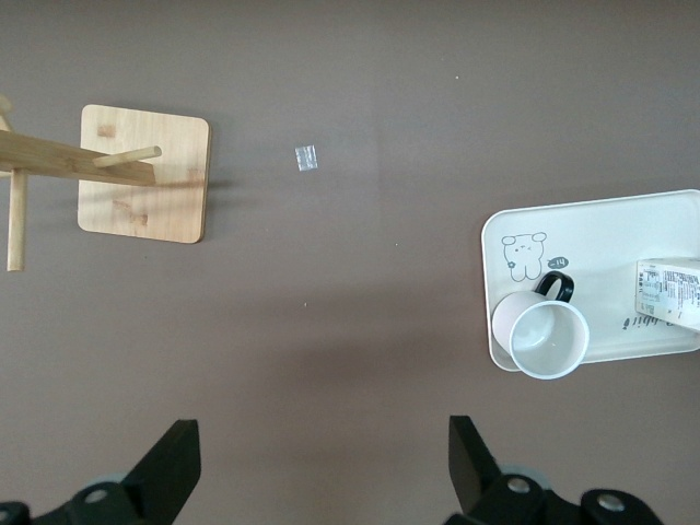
(1) What's the depth of the cup at (541,334) in this frame?
Options: 0.859 metres | 0.580 metres | 1.886 metres | 1.273 metres
Solution: 0.580 metres
(2) Where along the depth axis is the spot at pixel (466,446), counting from the camera?
Options: 0.186 metres | 0.277 metres | 0.126 metres
Solution: 0.126 metres
(3) Distance between the tray at (613,234) and the cup at (541,334) please
Options: 0.162 metres | 0.079 metres
Solution: 0.162 metres
(4) Do you think the rack at (143,172) or the spot at pixel (76,477) is closer to the camera?
Options: the spot at pixel (76,477) | the rack at (143,172)
Solution: the rack at (143,172)
(5) How far is it from the rack at (143,172) over to the spot at pixel (88,257)?
Options: 0.096 metres | 0.149 metres
Solution: 0.149 metres
(6) distance from camera to the tray at (613,234)?
Options: 2.825 metres | 1.648 metres | 0.561 metres | 0.962 metres
Solution: 0.561 metres
(7) Please verify whether the lens is less than 0.4 metres from the spot at pixel (371,301).
Options: No | Yes
Solution: No
(8) The spot at pixel (403,357) closer than 1.3 metres to the lens?
Options: No | Yes
Solution: Yes
